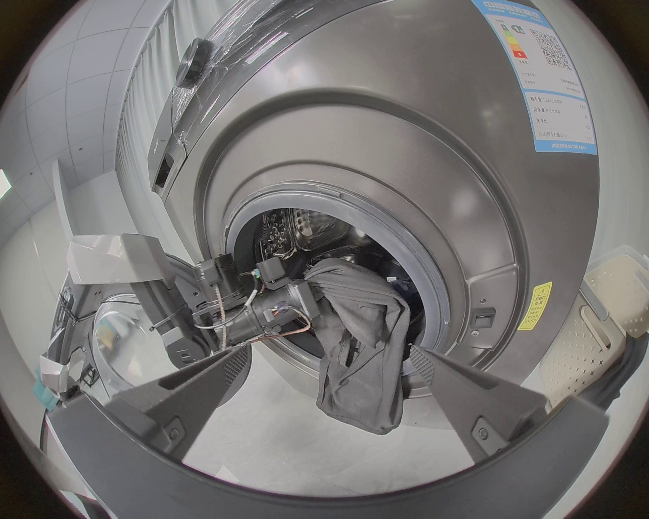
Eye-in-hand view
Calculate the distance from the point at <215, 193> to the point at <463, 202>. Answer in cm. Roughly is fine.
26
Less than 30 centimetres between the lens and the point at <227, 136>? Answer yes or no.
yes
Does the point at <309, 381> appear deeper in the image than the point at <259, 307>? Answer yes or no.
yes
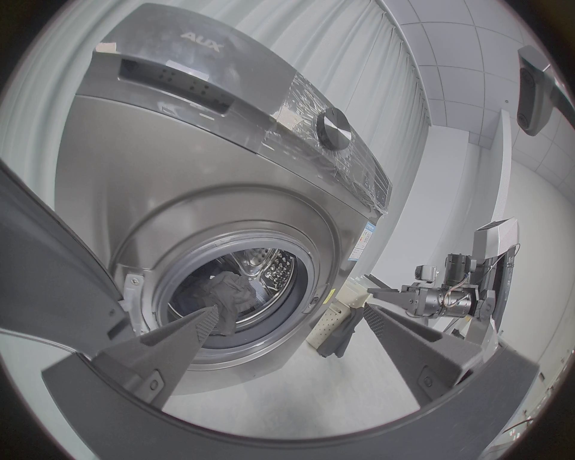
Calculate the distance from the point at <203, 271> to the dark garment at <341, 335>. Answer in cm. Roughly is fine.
66
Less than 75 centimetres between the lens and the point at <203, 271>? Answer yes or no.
yes
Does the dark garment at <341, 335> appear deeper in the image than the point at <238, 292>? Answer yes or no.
yes
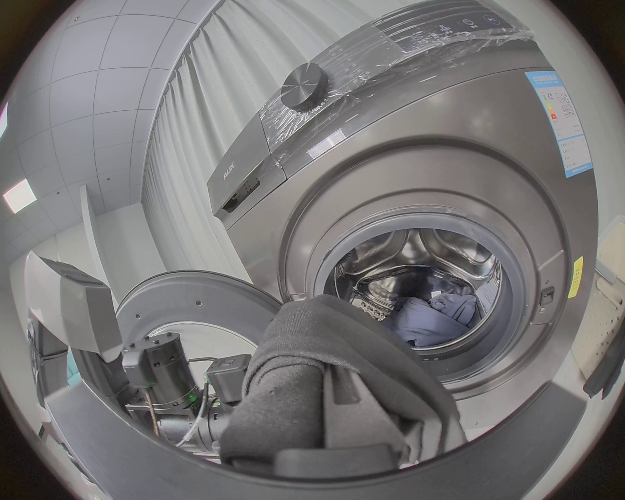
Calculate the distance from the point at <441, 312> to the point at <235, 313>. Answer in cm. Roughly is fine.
51
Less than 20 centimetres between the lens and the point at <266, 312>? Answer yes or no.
no
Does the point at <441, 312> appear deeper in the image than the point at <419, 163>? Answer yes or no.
yes
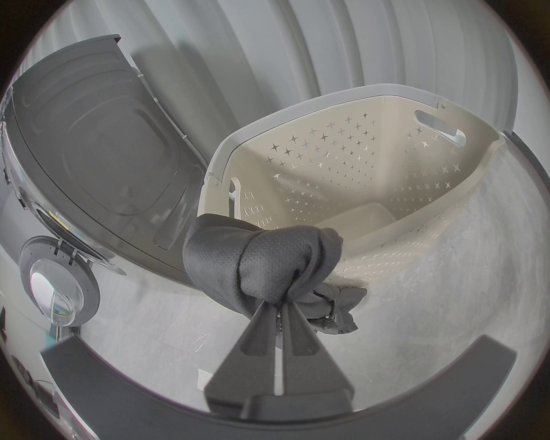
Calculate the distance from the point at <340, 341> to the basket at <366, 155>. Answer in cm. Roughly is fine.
45
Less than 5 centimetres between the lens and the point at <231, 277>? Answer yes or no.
no
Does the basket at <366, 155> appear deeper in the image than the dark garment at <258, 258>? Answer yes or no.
yes
